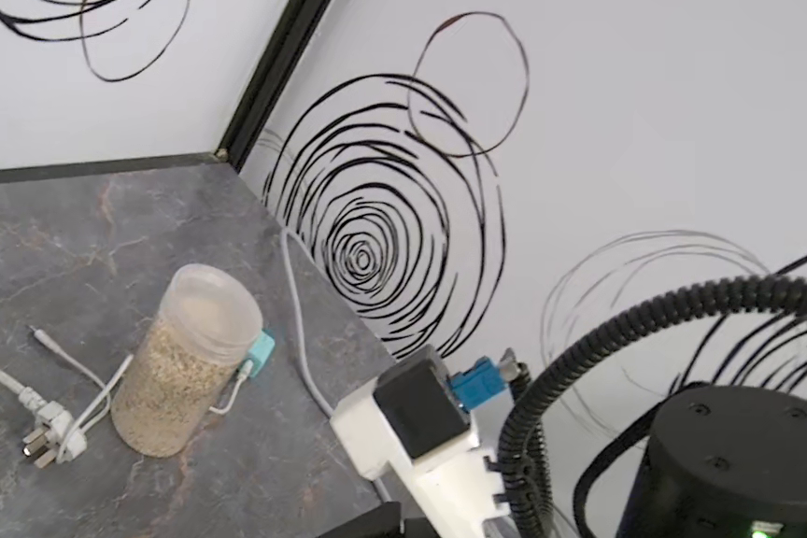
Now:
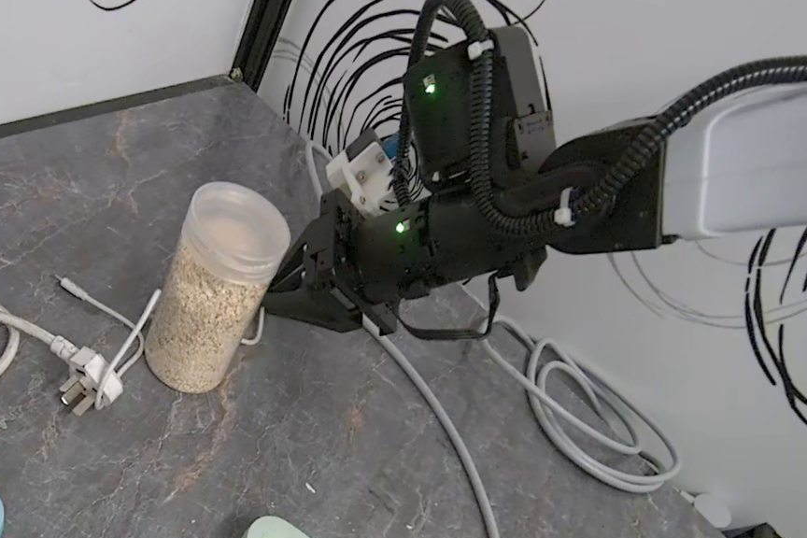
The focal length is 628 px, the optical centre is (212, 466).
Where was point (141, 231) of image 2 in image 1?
[118, 291]
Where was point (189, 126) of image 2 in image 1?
[172, 198]
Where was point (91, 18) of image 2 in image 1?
[90, 86]
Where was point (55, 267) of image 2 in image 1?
[30, 317]
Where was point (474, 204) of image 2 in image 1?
moved
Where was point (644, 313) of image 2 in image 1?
[575, 426]
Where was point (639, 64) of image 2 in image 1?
[583, 207]
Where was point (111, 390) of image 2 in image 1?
[74, 446]
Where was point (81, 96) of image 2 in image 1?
[72, 154]
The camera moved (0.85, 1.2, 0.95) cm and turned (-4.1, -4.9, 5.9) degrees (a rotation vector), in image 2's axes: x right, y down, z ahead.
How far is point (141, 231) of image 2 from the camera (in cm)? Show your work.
Same point in image 1: (118, 291)
Lens distortion: small, but non-square pixels can throw off triangulation
Depth by eye ≈ 53.5 cm
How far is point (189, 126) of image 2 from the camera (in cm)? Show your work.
Same point in image 1: (172, 198)
Lens distortion: small, but non-square pixels can throw off triangulation
Depth by eye ≈ 64.0 cm
